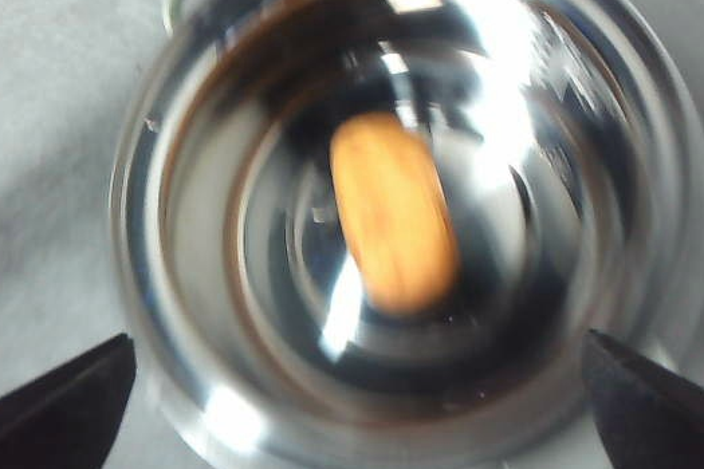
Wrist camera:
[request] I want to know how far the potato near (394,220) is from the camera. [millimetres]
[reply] 271 millimetres
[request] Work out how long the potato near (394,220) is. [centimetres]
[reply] 9.9 centimetres
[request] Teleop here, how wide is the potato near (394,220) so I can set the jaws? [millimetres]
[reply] 48 millimetres
